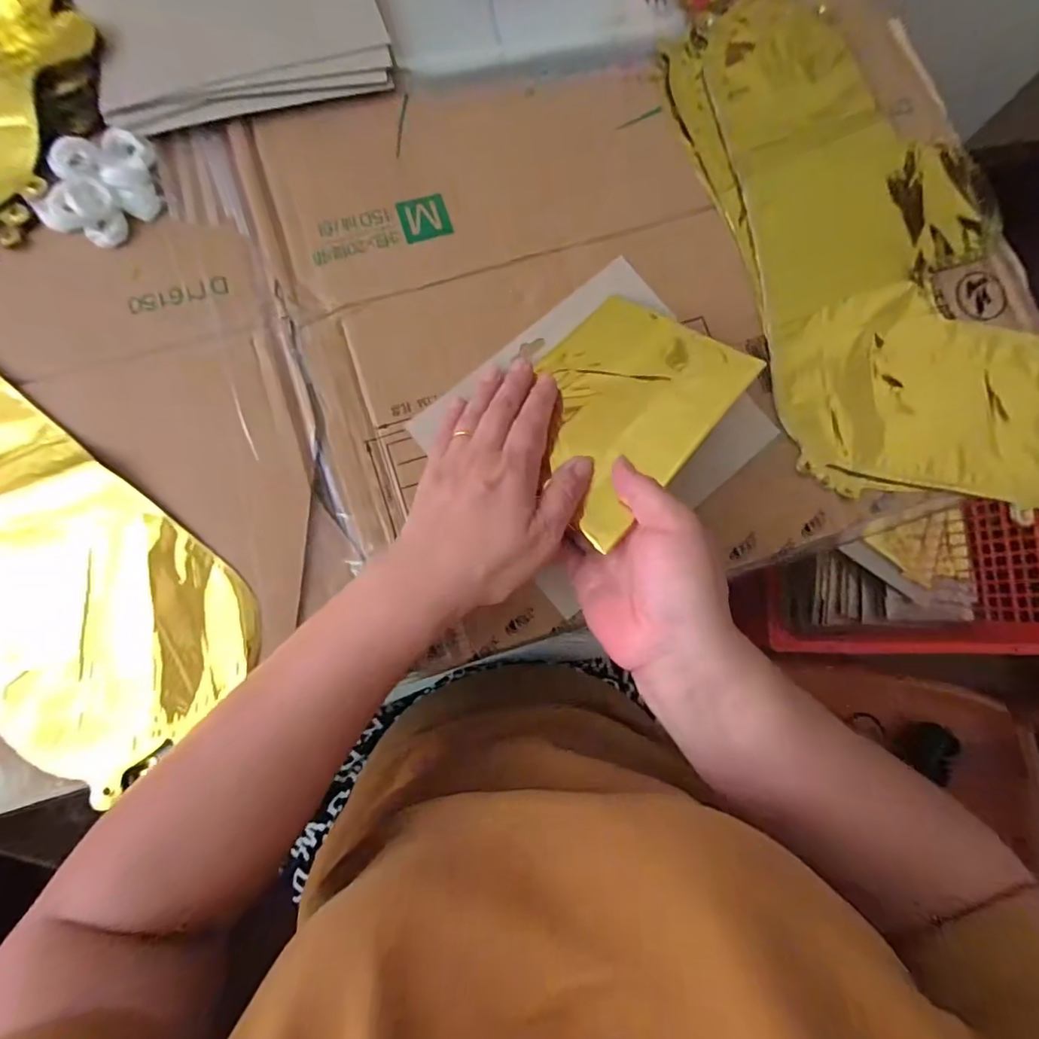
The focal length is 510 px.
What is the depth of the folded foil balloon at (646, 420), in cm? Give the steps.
Edges: (755, 358), (595, 550)
Actual size: about 14.9 cm
Size in pixels = sqrt((755 - 595)^2 + (550 - 358)^2) = 250 px
Distance = focal length * actual size / size in pixels = 510 * 14.9 / 250 = 30.4 cm
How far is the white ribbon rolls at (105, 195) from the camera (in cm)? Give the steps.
Edges: (31, 203), (164, 202)
Actual size: about 8.8 cm
Size in pixels = sqrt((164 - 31)^2 + (203 - 202)^2) = 133 px
Distance = focal length * actual size / size in pixels = 510 * 8.8 / 133 = 33.7 cm
